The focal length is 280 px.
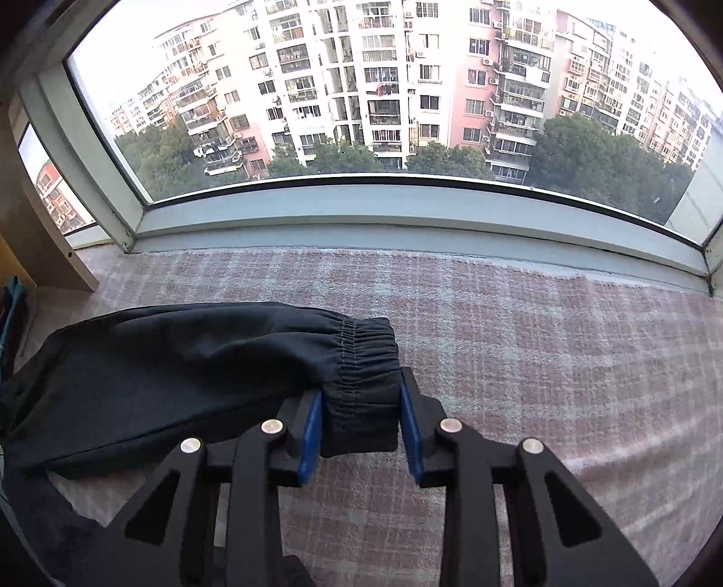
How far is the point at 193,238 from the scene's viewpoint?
272mm

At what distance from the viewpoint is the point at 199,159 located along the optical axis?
243 mm

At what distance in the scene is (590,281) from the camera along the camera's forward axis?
0.19m

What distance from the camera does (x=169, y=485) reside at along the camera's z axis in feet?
0.17

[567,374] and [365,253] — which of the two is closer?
[567,374]

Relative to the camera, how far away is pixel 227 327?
5.31 inches

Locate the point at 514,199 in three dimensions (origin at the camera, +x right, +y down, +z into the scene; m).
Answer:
(0.141, -0.095, 0.220)

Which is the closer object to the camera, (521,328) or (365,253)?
(521,328)

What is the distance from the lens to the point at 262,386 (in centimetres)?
12.3

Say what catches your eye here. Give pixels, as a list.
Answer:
- window sill (407, 212)

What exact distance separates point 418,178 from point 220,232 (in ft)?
0.69

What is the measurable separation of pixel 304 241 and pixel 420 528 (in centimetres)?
24.2

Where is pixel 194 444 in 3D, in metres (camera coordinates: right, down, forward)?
(-0.052, 0.045, 0.066)

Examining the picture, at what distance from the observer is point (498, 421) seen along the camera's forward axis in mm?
150

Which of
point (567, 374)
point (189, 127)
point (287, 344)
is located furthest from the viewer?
point (189, 127)

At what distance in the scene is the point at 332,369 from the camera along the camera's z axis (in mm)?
114

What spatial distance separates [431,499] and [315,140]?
294 millimetres

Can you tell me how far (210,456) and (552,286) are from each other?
248 mm
